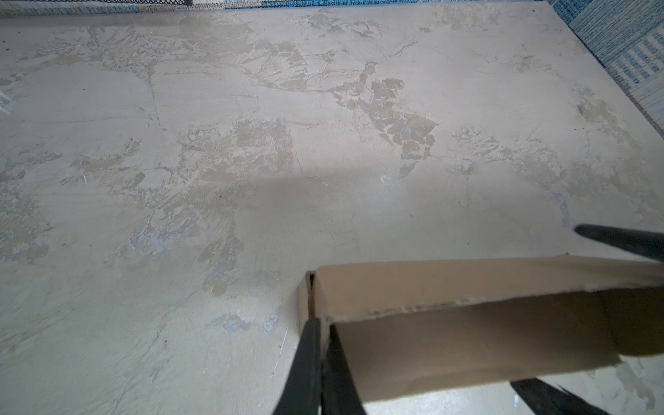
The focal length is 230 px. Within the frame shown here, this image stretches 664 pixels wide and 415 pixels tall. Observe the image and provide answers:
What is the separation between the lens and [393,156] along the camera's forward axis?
0.332m

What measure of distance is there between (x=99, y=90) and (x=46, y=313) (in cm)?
25.6

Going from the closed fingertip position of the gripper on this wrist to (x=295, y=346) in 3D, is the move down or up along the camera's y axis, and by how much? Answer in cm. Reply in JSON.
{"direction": "down", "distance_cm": 8.6}

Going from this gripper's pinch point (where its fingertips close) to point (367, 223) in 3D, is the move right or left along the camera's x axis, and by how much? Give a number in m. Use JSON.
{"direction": "right", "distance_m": 0.062}

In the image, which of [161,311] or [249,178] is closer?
[161,311]

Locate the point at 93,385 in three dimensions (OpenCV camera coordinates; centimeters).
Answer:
(-19.7, 15.2, 20.3)

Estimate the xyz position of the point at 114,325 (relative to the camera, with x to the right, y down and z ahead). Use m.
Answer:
(-0.193, 0.112, 0.220)

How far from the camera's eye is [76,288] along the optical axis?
8.93 inches

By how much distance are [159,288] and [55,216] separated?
137 mm

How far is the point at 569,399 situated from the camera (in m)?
0.115

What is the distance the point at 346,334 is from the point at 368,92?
0.352 metres

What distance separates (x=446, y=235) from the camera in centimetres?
29.9

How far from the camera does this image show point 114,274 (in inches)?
9.25

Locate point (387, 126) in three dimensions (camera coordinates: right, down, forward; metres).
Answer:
(0.104, -0.104, 0.350)

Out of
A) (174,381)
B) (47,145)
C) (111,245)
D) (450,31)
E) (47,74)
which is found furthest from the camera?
(450,31)

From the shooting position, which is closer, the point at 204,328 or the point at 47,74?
the point at 204,328

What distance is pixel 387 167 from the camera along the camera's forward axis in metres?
0.324

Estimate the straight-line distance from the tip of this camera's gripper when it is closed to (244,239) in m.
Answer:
0.190

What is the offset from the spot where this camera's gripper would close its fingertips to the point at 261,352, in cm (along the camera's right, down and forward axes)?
(-5.5, 8.9, 13.4)

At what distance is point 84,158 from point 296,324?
0.304 m

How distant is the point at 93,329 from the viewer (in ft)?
0.711

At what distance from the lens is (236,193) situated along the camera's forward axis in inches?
11.09

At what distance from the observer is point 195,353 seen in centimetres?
22.1

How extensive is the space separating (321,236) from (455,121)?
285 millimetres

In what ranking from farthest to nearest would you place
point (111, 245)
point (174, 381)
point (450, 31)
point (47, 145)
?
point (450, 31)
point (47, 145)
point (111, 245)
point (174, 381)

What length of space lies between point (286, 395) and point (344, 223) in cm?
23.0

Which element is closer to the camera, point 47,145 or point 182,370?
point 182,370
